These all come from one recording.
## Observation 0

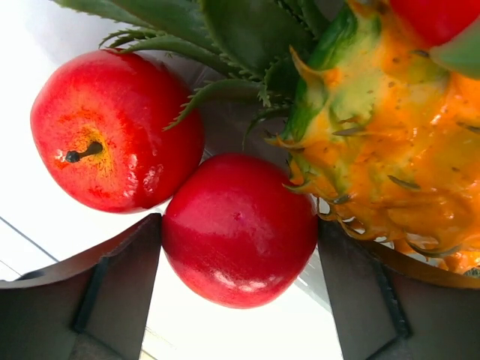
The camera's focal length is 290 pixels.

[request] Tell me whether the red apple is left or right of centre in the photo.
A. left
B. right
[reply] A
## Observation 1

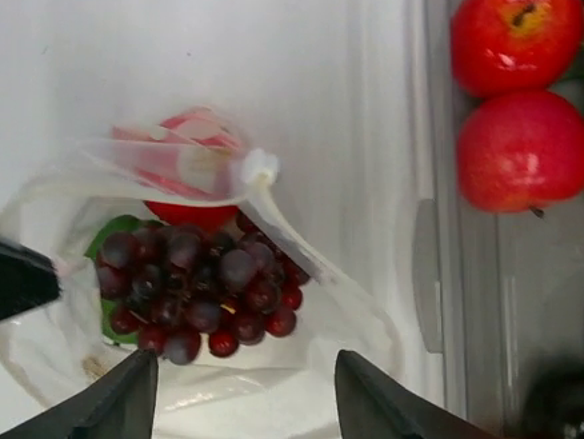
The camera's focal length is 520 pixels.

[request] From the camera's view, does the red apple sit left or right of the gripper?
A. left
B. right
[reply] B
